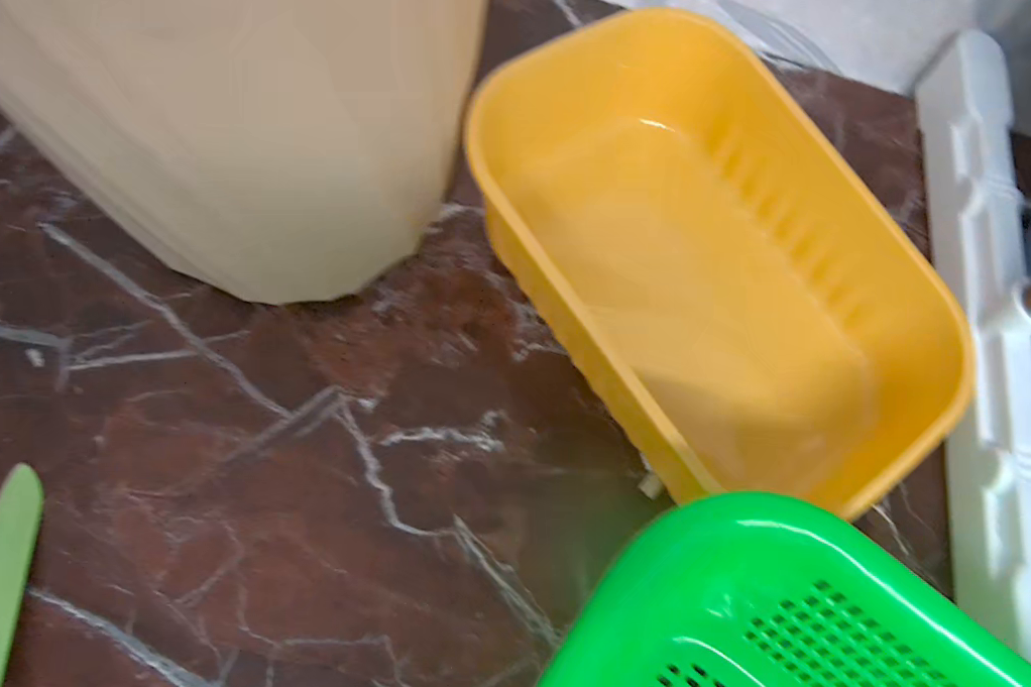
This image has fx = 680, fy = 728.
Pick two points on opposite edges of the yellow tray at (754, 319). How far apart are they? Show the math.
True span ≈ 24.6 cm
Opposite edges: (548, 44), (885, 491)
Apparent span = √((885 - 548)² + (491 - 44)²) = 560 px
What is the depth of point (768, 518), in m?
0.234
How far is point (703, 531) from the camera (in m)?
0.228
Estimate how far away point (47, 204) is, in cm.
31.3
